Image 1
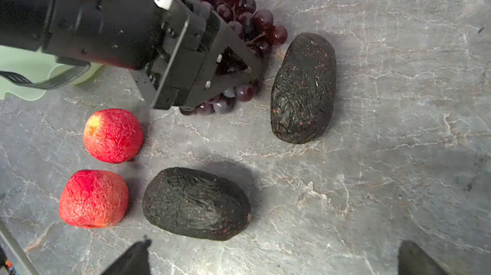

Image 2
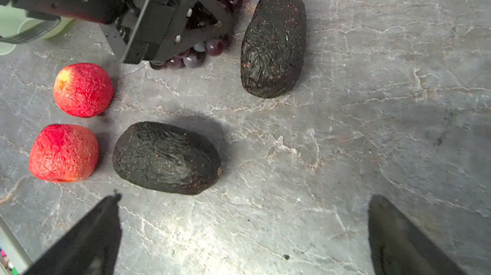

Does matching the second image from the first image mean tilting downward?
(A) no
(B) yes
B
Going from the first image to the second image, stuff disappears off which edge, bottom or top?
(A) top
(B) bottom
A
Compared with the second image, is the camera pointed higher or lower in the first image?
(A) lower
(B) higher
B
